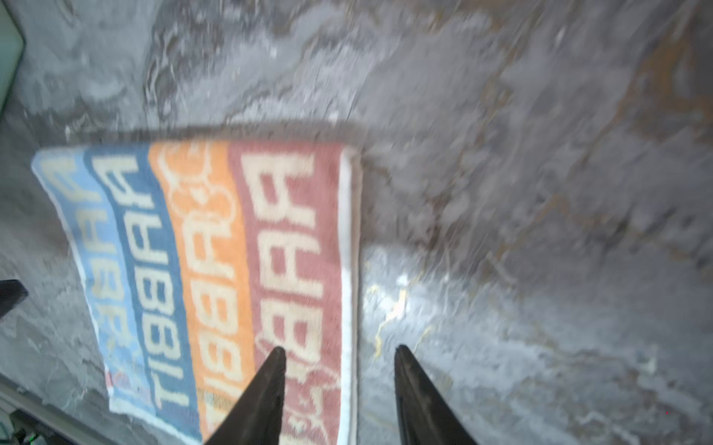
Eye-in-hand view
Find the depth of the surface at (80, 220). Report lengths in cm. About 21.5 cm.
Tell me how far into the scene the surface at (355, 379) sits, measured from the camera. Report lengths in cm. About 15.3 cm.
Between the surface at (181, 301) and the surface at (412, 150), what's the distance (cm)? About 19.2 cm.
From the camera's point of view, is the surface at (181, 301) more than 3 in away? Yes.
